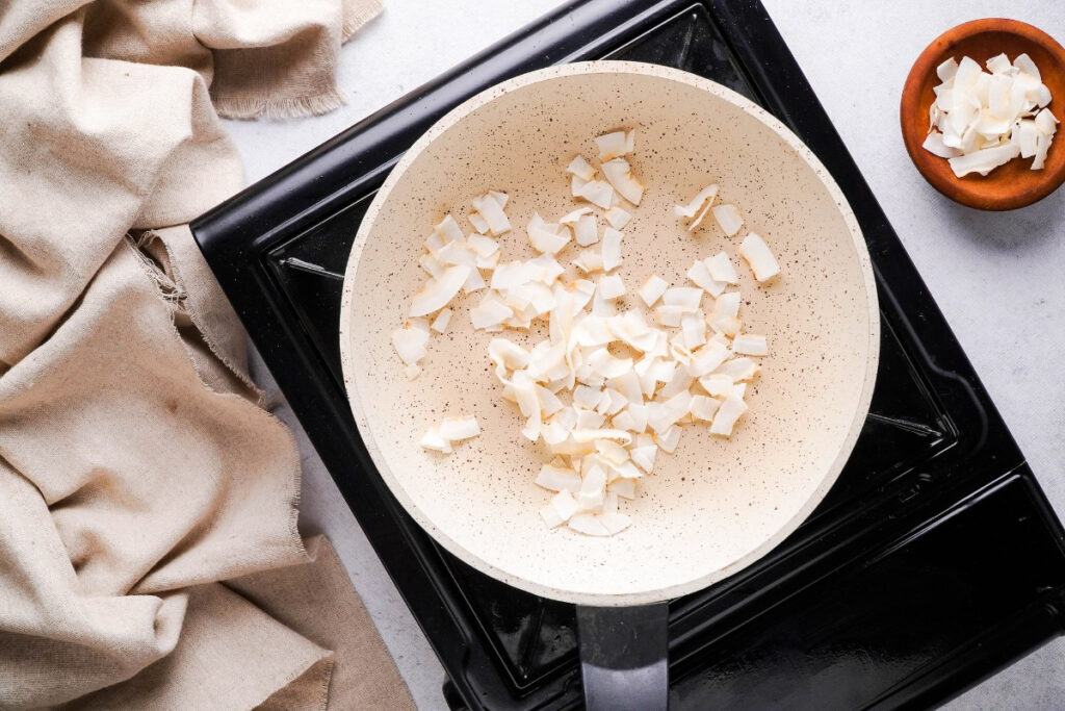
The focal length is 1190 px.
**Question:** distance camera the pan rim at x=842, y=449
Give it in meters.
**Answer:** From the lens, the pan rim at x=842, y=449 is about 0.513 m away.

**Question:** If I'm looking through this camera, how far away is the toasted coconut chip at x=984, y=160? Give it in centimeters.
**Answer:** The camera is separated from the toasted coconut chip at x=984, y=160 by 62.6 cm.

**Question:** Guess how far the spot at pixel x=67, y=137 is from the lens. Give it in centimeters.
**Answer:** The z-distance from the camera to the spot at pixel x=67, y=137 is 59.3 cm.

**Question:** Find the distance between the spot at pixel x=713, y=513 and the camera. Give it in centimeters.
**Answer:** The distance from the camera to the spot at pixel x=713, y=513 is 56.2 cm.

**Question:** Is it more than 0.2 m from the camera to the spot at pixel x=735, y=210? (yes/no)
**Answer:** Yes.

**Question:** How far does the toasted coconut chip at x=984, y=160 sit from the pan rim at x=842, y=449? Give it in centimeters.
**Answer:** The estimated distance from the toasted coconut chip at x=984, y=160 to the pan rim at x=842, y=449 is 21.0 cm.

